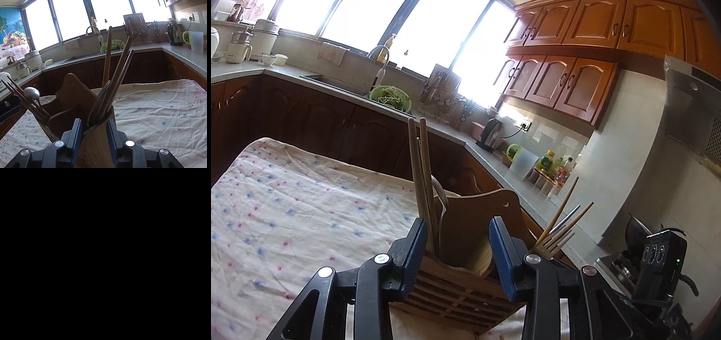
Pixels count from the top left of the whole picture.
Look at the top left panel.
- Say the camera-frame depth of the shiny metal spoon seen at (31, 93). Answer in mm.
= 195
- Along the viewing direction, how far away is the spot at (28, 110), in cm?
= 49.7
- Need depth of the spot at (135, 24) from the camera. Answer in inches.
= 50.7
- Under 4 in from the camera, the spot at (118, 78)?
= No.
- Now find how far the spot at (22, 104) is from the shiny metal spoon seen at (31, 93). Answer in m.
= 1.069
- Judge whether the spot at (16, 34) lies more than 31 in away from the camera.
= Yes.
